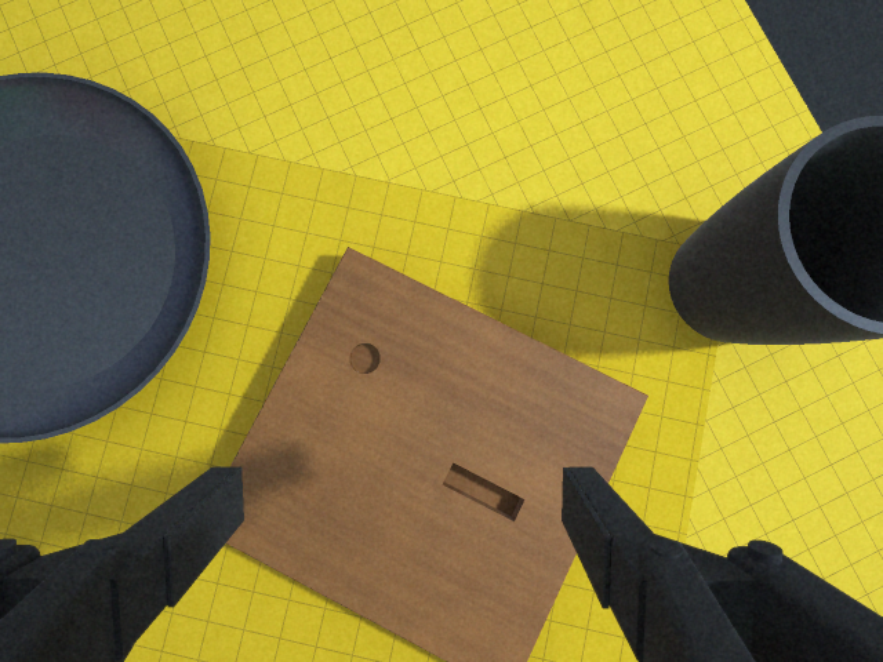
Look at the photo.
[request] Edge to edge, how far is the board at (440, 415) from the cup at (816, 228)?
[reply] 1.4in
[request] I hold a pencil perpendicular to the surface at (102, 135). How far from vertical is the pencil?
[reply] 25 deg
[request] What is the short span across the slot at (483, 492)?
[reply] 0.4in
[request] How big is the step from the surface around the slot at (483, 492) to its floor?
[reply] 0.3in
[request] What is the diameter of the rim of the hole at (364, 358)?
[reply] 0.5in
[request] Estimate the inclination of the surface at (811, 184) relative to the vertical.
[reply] 3 deg
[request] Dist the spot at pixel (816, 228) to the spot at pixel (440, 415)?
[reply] 6.5in
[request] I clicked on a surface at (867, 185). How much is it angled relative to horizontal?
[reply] 88 deg
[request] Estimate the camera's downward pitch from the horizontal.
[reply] 84 deg
